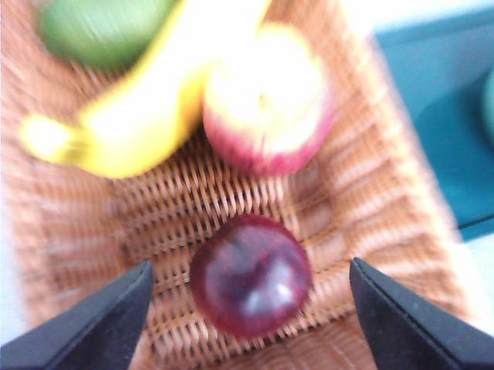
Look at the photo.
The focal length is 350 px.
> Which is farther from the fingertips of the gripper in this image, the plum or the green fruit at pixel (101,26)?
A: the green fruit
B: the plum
A
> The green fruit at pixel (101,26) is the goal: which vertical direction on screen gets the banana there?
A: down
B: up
B
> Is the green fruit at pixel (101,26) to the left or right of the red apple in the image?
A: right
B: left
B
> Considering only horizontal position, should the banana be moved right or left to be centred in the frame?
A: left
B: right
B
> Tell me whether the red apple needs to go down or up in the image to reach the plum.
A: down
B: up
A
